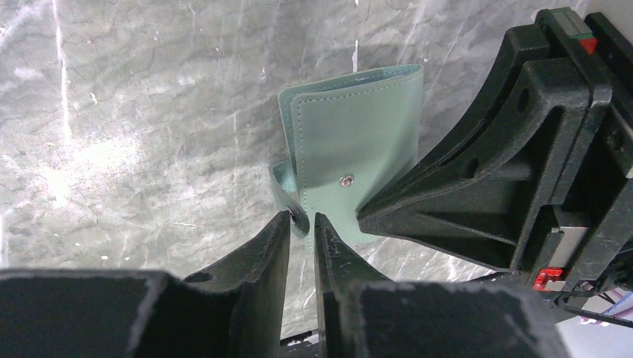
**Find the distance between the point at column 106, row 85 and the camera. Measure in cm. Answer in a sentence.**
The camera sees the point at column 106, row 85 at a depth of 14 centimeters.

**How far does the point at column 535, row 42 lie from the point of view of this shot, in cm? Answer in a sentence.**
The depth of the point at column 535, row 42 is 11 centimeters.

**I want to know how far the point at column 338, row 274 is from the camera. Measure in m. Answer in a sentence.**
The distance from the camera to the point at column 338, row 274 is 0.08 meters.

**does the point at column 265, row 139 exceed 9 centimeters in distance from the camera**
yes

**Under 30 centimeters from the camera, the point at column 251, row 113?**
yes

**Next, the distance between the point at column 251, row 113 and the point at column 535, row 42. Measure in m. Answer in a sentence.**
The real-world distance between the point at column 251, row 113 and the point at column 535, row 42 is approximately 0.12 meters.

